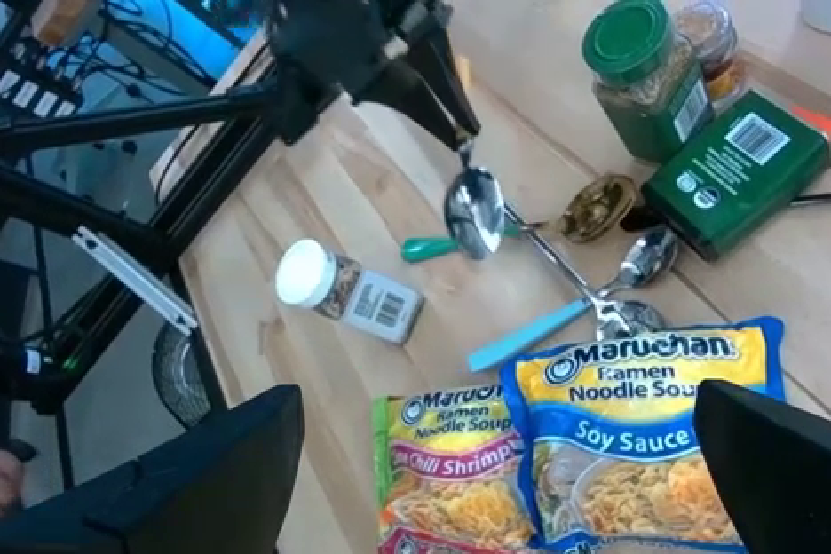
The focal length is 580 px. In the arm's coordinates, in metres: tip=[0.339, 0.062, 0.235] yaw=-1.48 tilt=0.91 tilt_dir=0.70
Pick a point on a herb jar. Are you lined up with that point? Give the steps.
Herb jar: at (700, 32)
Spot straight below the gripper: (763, 482)
Offset right in the picture ≈ 0.017 m, ignoring height (the point only appears left of the landing spot because of the viewpoint)
Offset up in the picture ≈ 0.238 m
Picture right, in the arm's axes = (cos(yaw), sin(yaw)) = (cos(-1.48), sin(-1.48)) = (0.091, -0.996)
Picture up, in the arm's axes = (-sin(yaw), cos(yaw)) = (0.996, 0.091)
Move = offset right × picture right + offset up × picture up = 0.017 × (0.091, -0.996) + 0.238 × (0.996, 0.091) = (0.239, 0.005) m
Goal = tip + move = (0.339, 0.062) + (0.239, 0.005) = (0.578, 0.067) m
Length of the move = √(0.239² + 0.005²) = 0.239 m
Lined up (within 0.02 m)? 0.239 ≥ 0.02, so no
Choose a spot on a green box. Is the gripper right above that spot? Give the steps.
Green box: at (751, 160)
Spot straight below the gripper: (763, 482)
Offset right in the picture ≈ 0.027 m, ignoring height (the point only appears left of the landing spot because of the viewpoint)
Offset up in the picture ≈ 0.164 m
Picture right, in the arm's axes = (cos(yaw), sin(yaw)) = (cos(-1.48), sin(-1.48)) = (0.091, -0.996)
Picture up, in the arm's axes = (-sin(yaw), cos(yaw)) = (0.996, 0.091)
Move = offset right × picture right + offset up × picture up = 0.027 × (0.091, -0.996) + 0.164 × (0.996, 0.091) = (0.166, -0.012) m
Goal = tip + move = (0.339, 0.062) + (0.166, -0.012) = (0.505, 0.050) m
Length of the move = √(0.166² + (-0.012)²) = 0.166 m
Lined up (within 0.02 m)? 0.166 ≥ 0.02, so no
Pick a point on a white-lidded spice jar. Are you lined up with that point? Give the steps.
White-lidded spice jar: at (325, 283)
Spot straight below the gripper: (763, 482)
Offset right in the picture ≈ -0.214 m
Offset up in the picture ≈ 0.126 m
Picture right, in the arm's axes = (cos(yaw), sin(yaw)) = (cos(-1.48), sin(-1.48)) = (0.091, -0.996)
Picture up, in the arm's axes = (-sin(yaw), cos(yaw)) = (0.996, 0.091)
Move = offset right × picture right + offset up × picture up = -0.214 × (0.091, -0.996) + 0.126 × (0.996, 0.091) = (0.106, 0.225) m
Goal = tip + move = (0.339, 0.062) + (0.106, 0.225) = (0.445, 0.287) m
Length of the move = √(0.106² + 0.225²) = 0.249 m
Lined up (within 0.02 m)? 0.249 ≥ 0.02, so no
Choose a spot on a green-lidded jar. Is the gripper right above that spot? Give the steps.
Green-lidded jar: at (648, 89)
Spot straight below the gripper: (763, 482)
Offset right in the picture ≈ -0.008 m
Offset up in the picture ≈ 0.190 m
Picture right, in the arm's axes = (cos(yaw), sin(yaw)) = (cos(-1.48), sin(-1.48)) = (0.091, -0.996)
Picture up, in the arm's axes = (-sin(yaw), cos(yaw)) = (0.996, 0.091)
Move = offset right × picture right + offset up × picture up = -0.008 × (0.091, -0.996) + 0.190 × (0.996, 0.091) = (0.189, 0.025) m
Goal = tip + move = (0.339, 0.062) + (0.189, 0.025) = (0.528, 0.087) m
Length of the move = √(0.189² + 0.025²) = 0.191 m
Lined up (within 0.02 m)? 0.191 ≥ 0.02, so no
